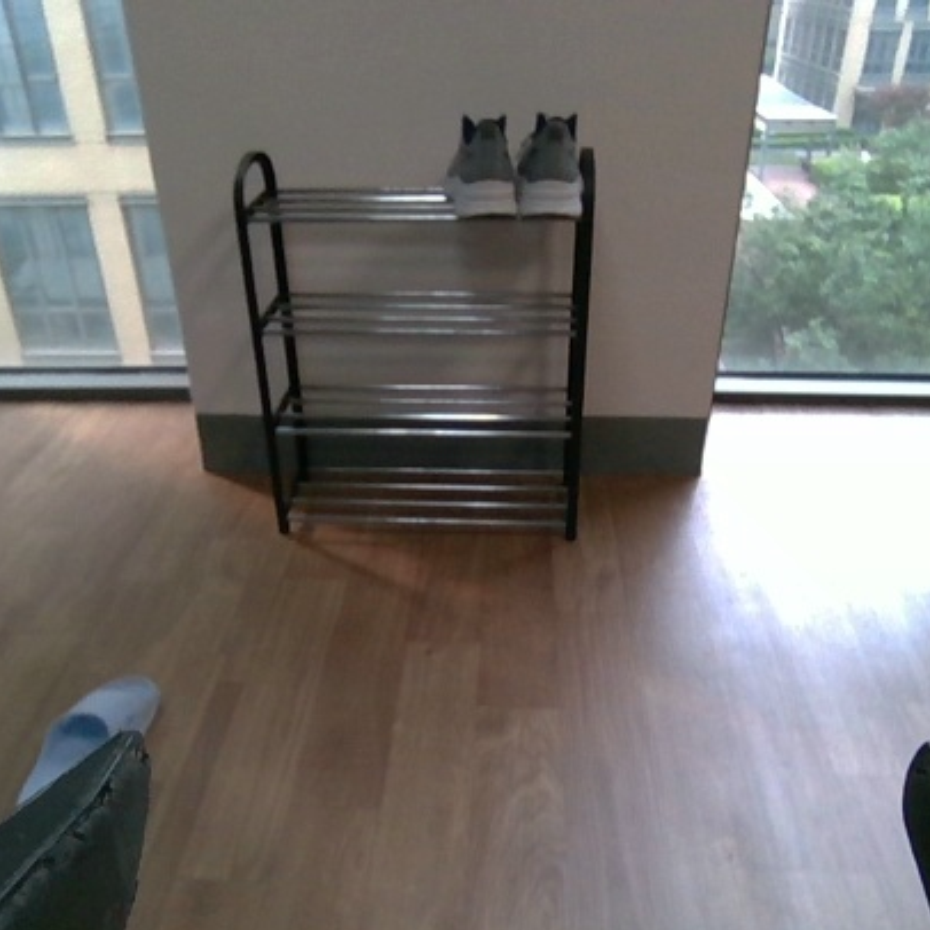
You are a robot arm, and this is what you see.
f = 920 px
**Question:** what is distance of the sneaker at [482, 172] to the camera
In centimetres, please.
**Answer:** Estimated at 121 cm.

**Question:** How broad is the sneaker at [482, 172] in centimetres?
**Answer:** roughly 8 cm

